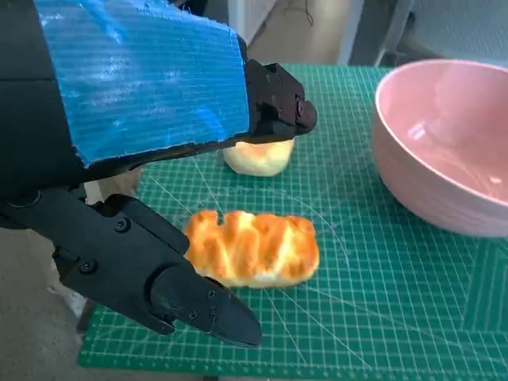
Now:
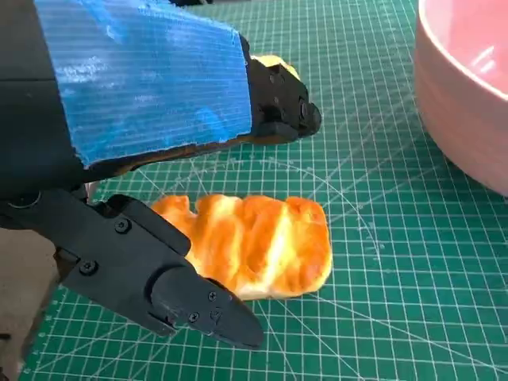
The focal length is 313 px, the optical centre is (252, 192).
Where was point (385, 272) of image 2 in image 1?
[351, 270]
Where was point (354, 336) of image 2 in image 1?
[331, 313]
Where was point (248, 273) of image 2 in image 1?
[265, 264]
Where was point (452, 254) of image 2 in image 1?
[394, 260]
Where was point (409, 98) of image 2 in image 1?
[368, 150]
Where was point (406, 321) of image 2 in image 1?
[365, 302]
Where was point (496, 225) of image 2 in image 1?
[423, 242]
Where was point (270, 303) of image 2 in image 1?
[273, 291]
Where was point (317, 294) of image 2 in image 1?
[306, 284]
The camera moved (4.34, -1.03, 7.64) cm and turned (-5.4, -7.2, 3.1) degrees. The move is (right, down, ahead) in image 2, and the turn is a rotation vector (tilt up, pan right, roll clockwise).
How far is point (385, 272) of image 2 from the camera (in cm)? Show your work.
Same point in image 1: (351, 270)
Lens distortion: small
Corrected for the turn = (351, 270) rotated by (5.4, 7.2, -3.1) degrees = (397, 236)
Disparity in y = 236 − 272 = -36 px
Pixels from centre = 236 − 192 = 44 px
Depth = (focal length × move down − pixels from centre × move ahead) / disparity = (313 × (-1.03) − 44 × 7.64) / (-36) = (-322.39 − 336.16) / (-36) = -658.55 / (-36) = 18.3 cm
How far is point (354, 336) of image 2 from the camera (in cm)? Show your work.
Same point in image 1: (331, 313)
Lens distortion: small
Corrected for the turn = (331, 313) rotated by (5.4, 7.2, -3.1) degrees = (377, 279)
Disparity in y = 279 − 336 = -57 px
Pixels from centre = 279 − 192 = 87 px
Depth = (focal length × move down − pixels from centre × move ahead) / disparity = (313 × (-1.03) − 87 × 7.64) / (-57) = (-322.39 − 664.68) / (-57) = -987.07 / (-57) = 17.3 cm
